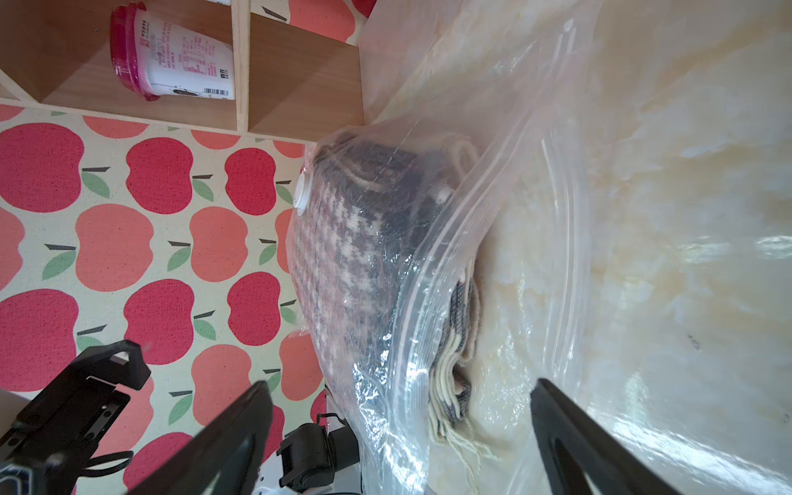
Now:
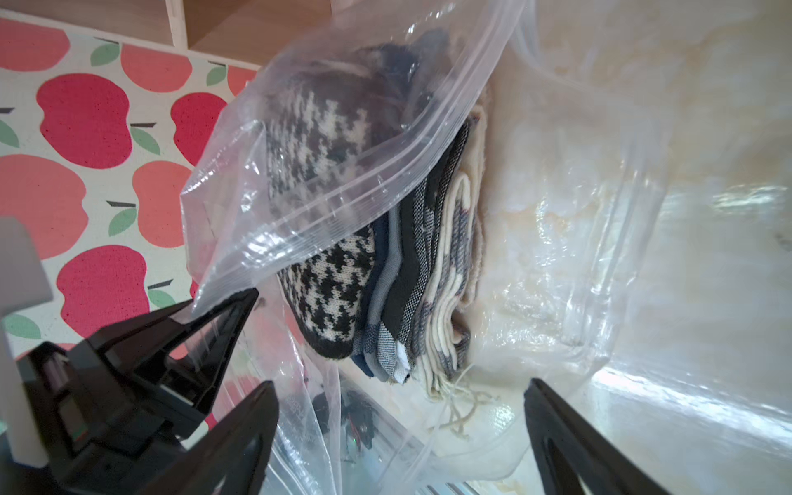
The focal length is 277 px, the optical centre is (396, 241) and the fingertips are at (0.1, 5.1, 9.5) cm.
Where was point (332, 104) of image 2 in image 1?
[356, 209]
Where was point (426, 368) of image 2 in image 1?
[431, 415]
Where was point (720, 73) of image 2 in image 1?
[642, 204]
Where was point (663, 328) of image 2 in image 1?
[617, 399]
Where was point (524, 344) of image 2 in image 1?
[514, 402]
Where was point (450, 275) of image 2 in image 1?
[450, 335]
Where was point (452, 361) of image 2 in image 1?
[455, 410]
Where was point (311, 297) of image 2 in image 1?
[334, 348]
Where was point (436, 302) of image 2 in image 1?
[438, 357]
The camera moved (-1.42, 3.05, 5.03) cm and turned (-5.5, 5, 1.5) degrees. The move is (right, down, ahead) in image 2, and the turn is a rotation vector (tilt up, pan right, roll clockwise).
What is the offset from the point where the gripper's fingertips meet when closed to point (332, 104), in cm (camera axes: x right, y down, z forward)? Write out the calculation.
In image 1: (356, 209)
Lens distortion: small, but non-square pixels can throw off triangulation
Depth by eye ≈ 16.9 cm
Right of the camera ≈ -3.9 cm
Down from the camera ≈ -7.7 cm
Offset = (right, down, depth) - fingertips = (-3.9, -7.7, 16.9) - (0.1, 5.1, 9.5) = (-4.0, -12.8, 7.4) cm
Is that point where the fingertips would close? no
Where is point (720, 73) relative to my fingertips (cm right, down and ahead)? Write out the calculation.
In image 1: (642, 204)
Lens distortion: small
Without the rotation = (642, 204) rotated by (5.5, -5, -1.5) degrees = (604, 174)
Shift in x = 604 - 720 = -116 px
Pixels from centre = 604 - 396 = 208 px
Depth = (focal length × move right - pixels from centre × move ahead) / shift = (277 × (-1.42) - 208 × 5.03) / (-116) = (-393.34 - 1046.24) / (-116) = -1439.58 / (-116) = 12.4 cm
Right of the camera ≈ 14.5 cm
Down from the camera ≈ -7.0 cm
Offset = (right, down, depth) - fingertips = (14.5, -7.0, 12.4) - (0.1, 5.1, 9.5) = (14.4, -12.1, 2.9) cm
Is that point where the fingertips would close? no
